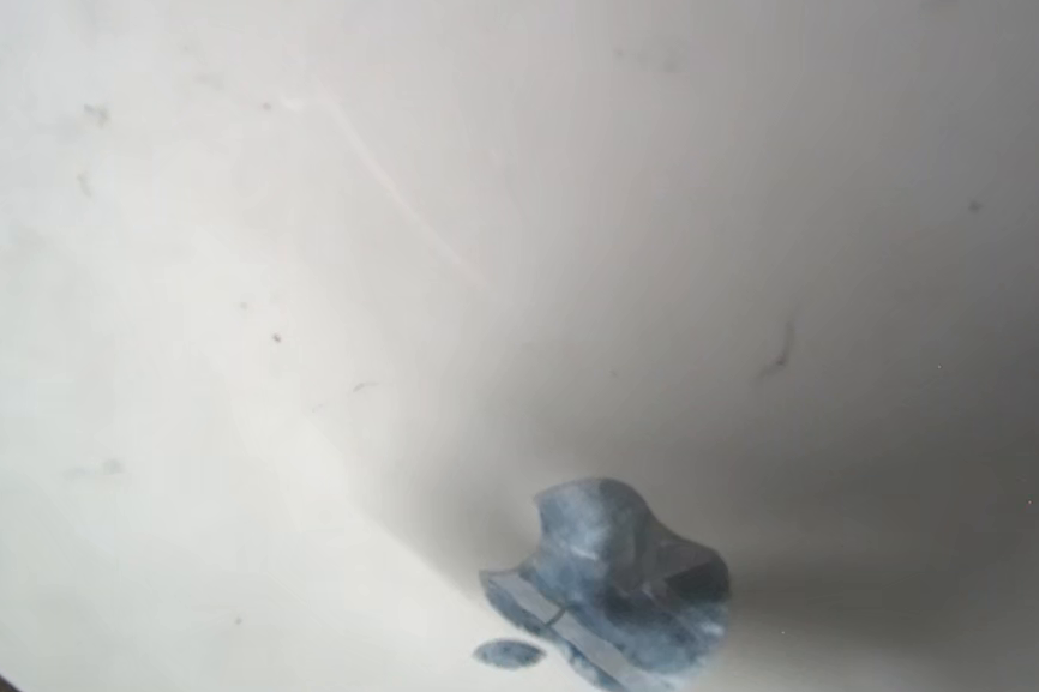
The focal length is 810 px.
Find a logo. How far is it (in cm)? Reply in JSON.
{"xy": [618, 581], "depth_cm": 10.8}
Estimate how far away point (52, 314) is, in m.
0.12
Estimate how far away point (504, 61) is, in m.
0.08
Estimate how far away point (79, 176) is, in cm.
11.1
